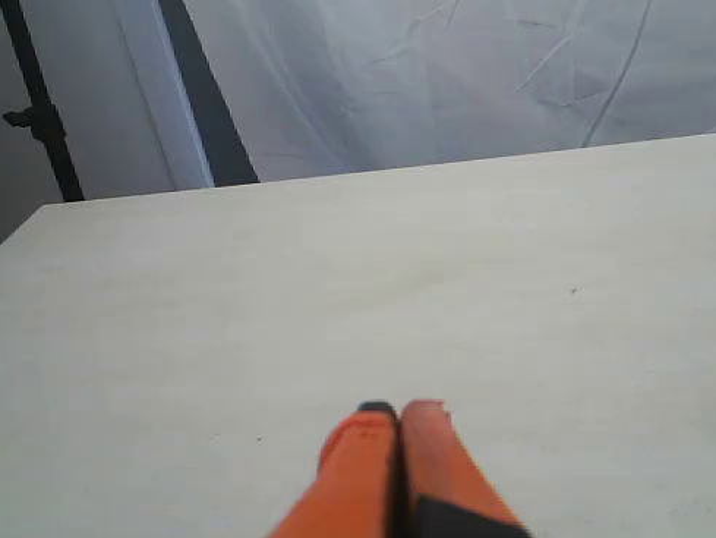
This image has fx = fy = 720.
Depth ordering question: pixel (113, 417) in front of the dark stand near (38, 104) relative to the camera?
Yes
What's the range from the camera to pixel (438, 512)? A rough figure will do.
Estimated at 8 centimeters.
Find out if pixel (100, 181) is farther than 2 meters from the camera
No
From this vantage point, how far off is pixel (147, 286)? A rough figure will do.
It's 56 centimeters away.
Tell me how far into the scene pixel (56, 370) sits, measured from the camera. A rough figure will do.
Pixel (56, 370) sits about 49 centimeters away.
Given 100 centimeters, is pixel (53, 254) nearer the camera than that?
Yes
